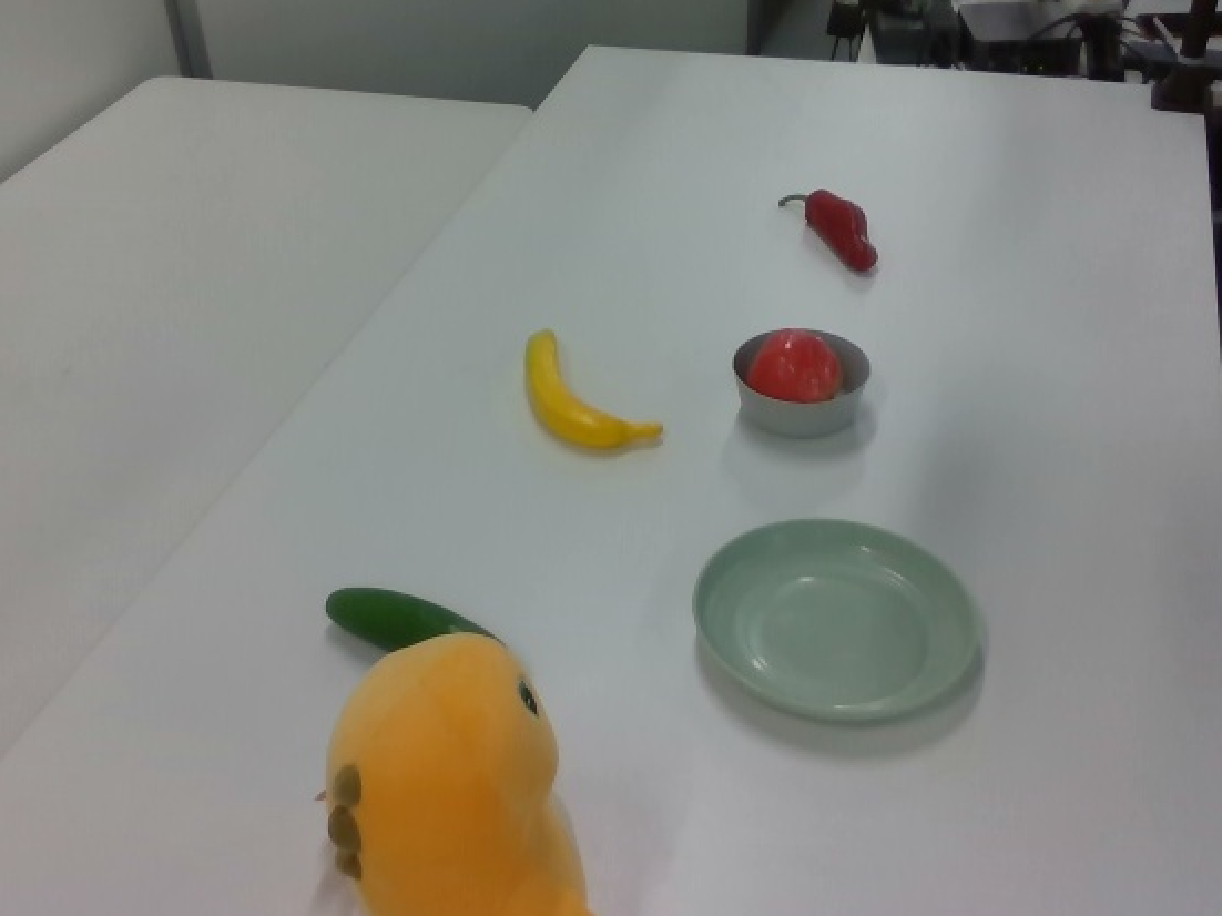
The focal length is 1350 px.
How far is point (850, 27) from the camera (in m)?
0.992
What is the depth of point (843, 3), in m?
0.980
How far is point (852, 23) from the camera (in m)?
0.990
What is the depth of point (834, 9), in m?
0.984
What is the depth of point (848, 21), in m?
0.984
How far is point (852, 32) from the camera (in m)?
0.993
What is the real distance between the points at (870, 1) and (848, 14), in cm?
10.1
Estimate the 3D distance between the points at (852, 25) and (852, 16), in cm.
0.7
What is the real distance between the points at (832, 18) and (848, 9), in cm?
1.3
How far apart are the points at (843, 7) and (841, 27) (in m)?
0.015
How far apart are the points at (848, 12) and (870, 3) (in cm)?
10.1
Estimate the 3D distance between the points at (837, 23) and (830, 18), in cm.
1.0
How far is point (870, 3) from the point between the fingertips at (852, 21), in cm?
4.4
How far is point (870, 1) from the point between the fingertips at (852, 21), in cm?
4.4
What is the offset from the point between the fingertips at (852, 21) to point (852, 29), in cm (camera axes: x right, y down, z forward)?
-1.1, 2.0, -4.5
